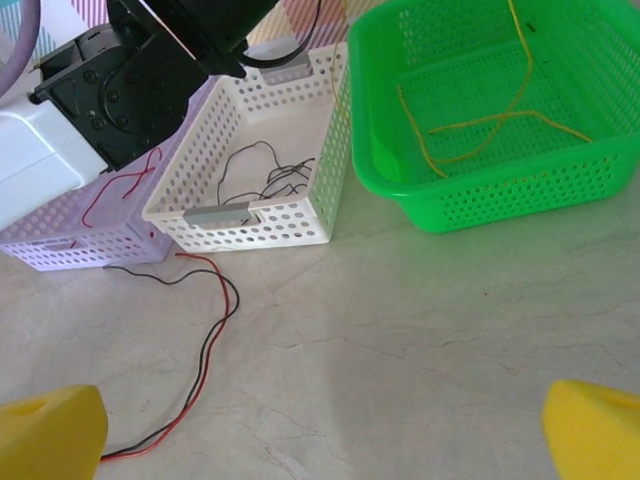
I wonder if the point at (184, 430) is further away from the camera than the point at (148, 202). no
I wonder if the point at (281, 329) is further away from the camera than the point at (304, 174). no
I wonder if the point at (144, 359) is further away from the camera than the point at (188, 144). no
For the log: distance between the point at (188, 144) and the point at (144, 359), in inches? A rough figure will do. 11
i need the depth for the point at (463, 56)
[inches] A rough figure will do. 24
